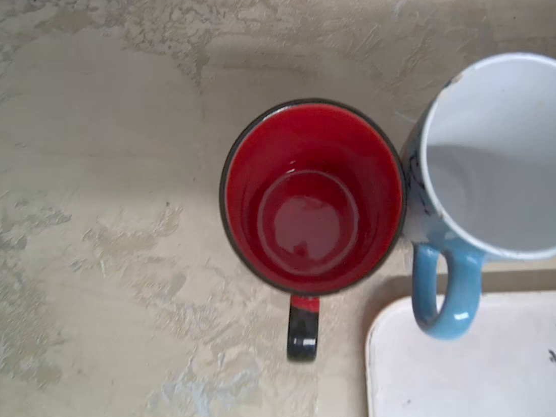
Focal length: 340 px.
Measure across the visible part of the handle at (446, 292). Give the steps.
Physical size ≈ 3.3 cm
Edge pixels: (412, 290), (480, 294)
Size in pixels = √((480 − 412)² + (294 − 290)²) = 68 px
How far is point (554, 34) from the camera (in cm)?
23.2
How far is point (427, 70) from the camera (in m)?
0.234
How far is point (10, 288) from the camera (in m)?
0.243
